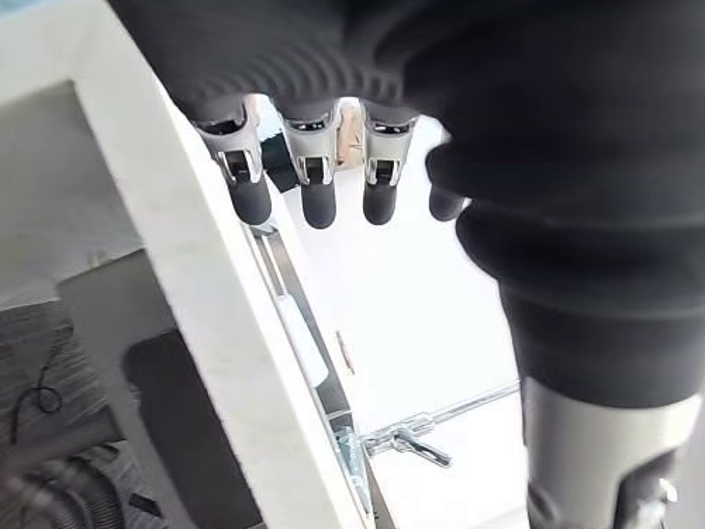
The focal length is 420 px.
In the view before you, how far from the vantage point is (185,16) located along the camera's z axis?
7.0cm

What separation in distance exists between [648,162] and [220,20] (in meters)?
0.07

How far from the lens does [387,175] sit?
0.598ft

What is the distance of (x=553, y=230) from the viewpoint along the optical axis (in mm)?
54

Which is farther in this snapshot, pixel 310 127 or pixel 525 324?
pixel 310 127

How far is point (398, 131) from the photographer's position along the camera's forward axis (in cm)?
15.4

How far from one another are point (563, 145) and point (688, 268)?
21mm

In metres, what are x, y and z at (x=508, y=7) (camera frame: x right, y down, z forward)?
(0.019, -0.031, 0.050)

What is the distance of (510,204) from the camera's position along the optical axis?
5.6 cm

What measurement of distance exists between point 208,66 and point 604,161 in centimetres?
7.0

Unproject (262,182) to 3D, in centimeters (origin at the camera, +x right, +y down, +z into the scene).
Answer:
(-3.2, -3.0, 15.6)

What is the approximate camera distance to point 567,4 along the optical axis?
47 millimetres

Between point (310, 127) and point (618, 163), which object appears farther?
point (310, 127)

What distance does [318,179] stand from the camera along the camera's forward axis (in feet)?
0.56

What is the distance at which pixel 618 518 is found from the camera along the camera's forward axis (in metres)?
0.06

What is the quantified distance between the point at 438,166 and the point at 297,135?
0.09 metres

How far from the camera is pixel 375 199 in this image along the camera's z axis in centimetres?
19.6

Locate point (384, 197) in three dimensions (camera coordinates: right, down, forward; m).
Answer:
(0.015, -0.031, 0.195)
